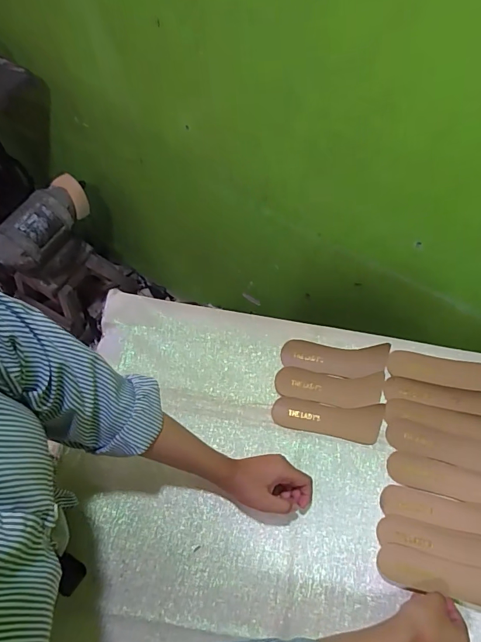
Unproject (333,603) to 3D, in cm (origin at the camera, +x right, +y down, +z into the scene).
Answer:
(11.1, 33.7, 46.7)

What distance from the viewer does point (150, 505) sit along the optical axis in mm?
522

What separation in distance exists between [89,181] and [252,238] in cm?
55.7

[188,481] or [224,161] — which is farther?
[224,161]

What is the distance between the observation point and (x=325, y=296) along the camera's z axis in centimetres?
102.3

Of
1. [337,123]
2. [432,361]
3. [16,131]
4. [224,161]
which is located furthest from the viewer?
[16,131]

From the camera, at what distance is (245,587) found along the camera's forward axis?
0.477 metres

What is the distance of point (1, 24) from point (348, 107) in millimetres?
811

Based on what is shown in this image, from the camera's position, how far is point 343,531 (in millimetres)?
507

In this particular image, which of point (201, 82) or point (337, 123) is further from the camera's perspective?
point (201, 82)

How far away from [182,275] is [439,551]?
110.3cm

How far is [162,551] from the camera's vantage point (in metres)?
0.498

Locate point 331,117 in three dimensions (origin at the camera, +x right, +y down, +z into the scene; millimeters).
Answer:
(149, -331, 717)

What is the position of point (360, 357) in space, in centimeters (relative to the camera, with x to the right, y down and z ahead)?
(17.5, 5.5, 60.8)

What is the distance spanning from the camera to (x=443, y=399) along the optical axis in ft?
1.896

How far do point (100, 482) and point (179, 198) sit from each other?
2.519ft

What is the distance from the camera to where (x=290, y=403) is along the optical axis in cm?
59.0

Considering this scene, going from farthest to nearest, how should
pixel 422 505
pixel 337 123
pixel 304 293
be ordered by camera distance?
pixel 304 293 > pixel 337 123 > pixel 422 505

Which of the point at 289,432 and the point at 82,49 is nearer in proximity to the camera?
the point at 289,432

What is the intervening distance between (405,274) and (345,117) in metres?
0.305

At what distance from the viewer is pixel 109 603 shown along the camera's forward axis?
46.7 centimetres

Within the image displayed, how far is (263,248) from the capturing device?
1.030m

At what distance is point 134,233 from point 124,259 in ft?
0.611
